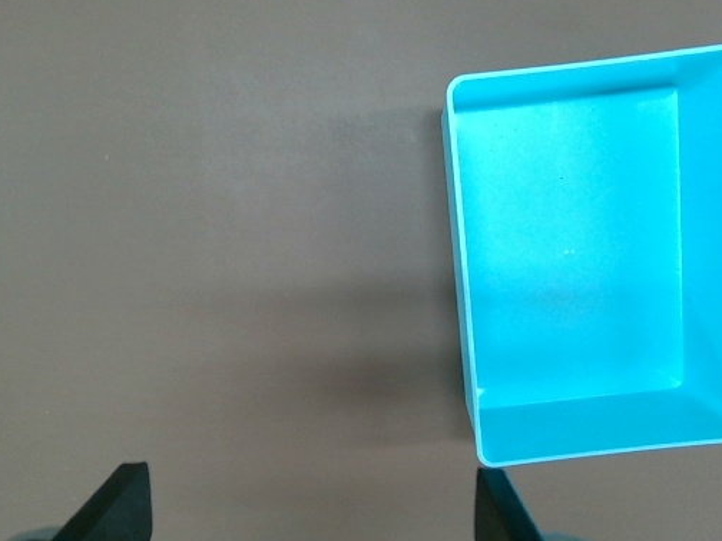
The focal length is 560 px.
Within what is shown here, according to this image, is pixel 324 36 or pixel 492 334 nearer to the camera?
pixel 324 36

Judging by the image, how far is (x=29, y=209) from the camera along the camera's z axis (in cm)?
53.3

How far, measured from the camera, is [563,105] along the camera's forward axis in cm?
51.9

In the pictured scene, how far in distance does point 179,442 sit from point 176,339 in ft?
0.359

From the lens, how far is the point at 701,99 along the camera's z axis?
48.6cm

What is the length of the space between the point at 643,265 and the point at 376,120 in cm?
29.5

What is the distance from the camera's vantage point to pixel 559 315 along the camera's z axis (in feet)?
1.795

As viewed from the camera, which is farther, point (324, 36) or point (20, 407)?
point (20, 407)

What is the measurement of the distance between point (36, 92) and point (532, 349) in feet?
1.767

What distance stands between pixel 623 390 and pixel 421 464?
0.218 m

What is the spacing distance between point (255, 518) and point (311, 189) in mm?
348

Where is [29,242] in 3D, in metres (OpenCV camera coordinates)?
(-0.325, -0.027, 0.537)

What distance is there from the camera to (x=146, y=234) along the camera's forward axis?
1.759ft

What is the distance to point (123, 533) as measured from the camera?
13.1 cm

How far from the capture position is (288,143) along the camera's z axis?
0.526 metres

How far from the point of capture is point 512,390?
0.557 m

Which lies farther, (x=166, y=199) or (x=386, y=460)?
(x=386, y=460)

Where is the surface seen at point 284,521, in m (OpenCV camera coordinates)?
(-0.081, 0.265, 0.576)

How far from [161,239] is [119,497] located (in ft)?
1.442

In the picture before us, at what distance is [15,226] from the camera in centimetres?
53.4

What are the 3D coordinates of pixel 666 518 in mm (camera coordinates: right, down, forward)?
(320, 260, 574)
